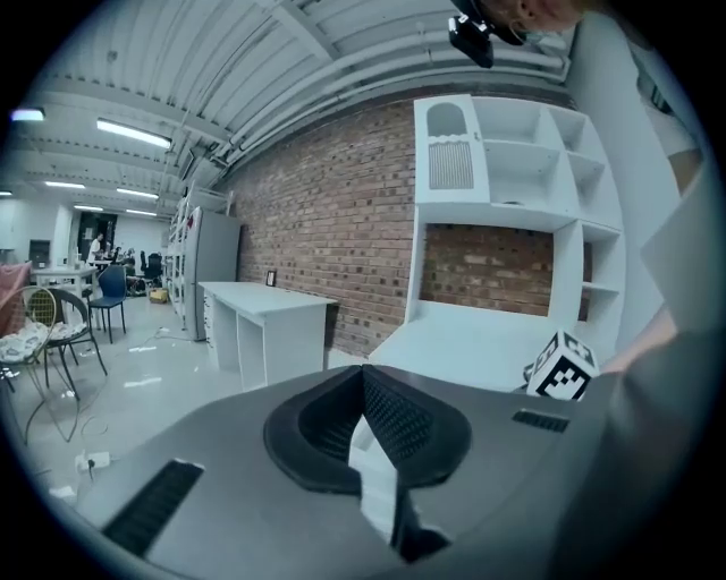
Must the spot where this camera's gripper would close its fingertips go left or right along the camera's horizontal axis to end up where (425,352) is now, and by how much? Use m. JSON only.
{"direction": "right", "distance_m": 0.162}

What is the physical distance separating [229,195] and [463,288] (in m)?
3.099

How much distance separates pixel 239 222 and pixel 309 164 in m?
1.176

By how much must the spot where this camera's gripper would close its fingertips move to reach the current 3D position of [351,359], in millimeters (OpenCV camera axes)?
(-76, 500, 1088)

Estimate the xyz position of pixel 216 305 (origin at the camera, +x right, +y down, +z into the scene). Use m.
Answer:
(-1.185, 0.169, 1.159)

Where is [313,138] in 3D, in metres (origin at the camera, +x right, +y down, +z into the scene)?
(-0.466, -1.467, 1.372)

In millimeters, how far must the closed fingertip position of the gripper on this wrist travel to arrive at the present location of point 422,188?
755

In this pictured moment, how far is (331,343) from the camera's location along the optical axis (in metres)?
1.275

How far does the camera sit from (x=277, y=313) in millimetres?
793

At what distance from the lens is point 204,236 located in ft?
4.797

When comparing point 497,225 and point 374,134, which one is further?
point 374,134

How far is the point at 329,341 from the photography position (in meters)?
1.284

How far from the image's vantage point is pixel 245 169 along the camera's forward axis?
201.2cm

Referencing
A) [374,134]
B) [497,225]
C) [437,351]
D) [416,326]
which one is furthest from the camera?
[374,134]

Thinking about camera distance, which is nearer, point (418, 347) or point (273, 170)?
point (418, 347)

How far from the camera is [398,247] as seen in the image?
3.395 ft

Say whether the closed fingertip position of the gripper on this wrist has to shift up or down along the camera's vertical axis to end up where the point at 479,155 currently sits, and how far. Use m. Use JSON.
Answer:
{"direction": "up", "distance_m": 0.593}

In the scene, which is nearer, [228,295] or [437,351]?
[437,351]

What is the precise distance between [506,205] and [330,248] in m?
1.100

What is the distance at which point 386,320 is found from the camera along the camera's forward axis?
3.537 ft

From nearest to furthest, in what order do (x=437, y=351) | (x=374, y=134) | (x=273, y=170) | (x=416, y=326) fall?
(x=437, y=351) < (x=416, y=326) < (x=374, y=134) < (x=273, y=170)

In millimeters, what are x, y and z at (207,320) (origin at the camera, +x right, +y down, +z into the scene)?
(-1402, 323, 1241)

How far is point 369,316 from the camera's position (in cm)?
113.2

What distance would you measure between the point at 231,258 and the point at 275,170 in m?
1.175

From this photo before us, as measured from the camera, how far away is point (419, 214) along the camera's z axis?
2.257ft

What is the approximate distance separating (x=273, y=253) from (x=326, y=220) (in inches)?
27.49

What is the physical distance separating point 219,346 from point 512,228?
7.420ft
